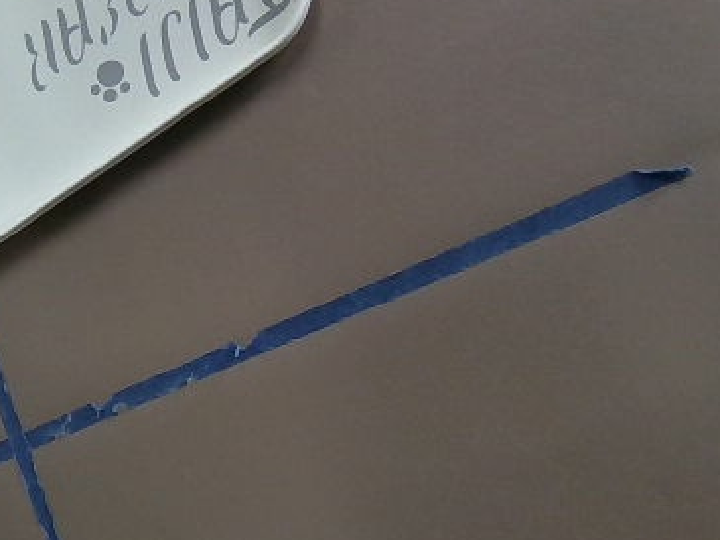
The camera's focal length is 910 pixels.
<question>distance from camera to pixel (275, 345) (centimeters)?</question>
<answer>Roughly 39.8 cm.</answer>
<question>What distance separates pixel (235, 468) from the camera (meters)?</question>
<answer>Its depth is about 0.402 m.</answer>
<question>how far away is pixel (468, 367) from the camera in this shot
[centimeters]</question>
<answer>About 37.6 cm from the camera.</answer>
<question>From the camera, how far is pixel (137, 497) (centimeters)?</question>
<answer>It's roughly 41.4 cm from the lens.</answer>
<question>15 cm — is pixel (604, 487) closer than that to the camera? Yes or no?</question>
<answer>No</answer>
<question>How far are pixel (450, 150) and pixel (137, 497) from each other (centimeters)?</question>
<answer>Around 21.2 cm.</answer>
